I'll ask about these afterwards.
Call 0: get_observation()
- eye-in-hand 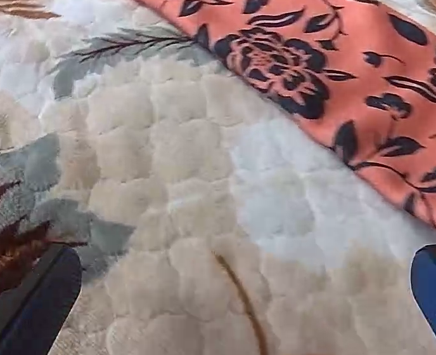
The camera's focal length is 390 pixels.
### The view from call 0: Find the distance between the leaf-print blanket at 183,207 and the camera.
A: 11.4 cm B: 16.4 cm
B: 16.4 cm

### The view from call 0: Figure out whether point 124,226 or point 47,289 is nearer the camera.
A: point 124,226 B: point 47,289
B: point 47,289

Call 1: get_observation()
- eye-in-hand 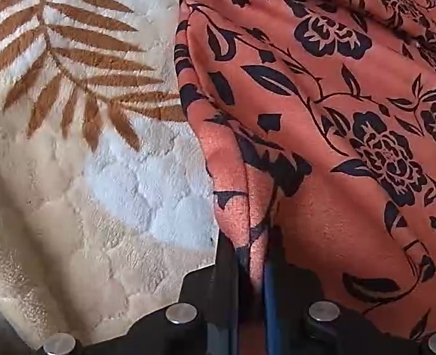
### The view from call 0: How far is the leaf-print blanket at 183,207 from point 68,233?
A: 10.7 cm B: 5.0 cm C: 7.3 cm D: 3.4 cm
B: 5.0 cm

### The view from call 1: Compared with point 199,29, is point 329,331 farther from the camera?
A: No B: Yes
A: No

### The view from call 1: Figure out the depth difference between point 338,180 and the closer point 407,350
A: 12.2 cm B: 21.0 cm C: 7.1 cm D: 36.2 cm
A: 12.2 cm

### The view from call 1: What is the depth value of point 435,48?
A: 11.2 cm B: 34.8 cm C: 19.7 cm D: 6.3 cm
B: 34.8 cm

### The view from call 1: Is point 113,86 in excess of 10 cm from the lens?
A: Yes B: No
A: Yes

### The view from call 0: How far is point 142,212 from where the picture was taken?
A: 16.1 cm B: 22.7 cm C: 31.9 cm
A: 16.1 cm

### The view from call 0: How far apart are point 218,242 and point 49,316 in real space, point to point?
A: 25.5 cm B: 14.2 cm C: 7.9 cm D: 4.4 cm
C: 7.9 cm

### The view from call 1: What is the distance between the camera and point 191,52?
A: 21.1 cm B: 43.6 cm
A: 21.1 cm

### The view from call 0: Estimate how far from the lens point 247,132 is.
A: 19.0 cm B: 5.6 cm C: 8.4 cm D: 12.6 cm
A: 19.0 cm

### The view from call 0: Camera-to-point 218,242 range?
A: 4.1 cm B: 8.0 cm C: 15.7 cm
C: 15.7 cm

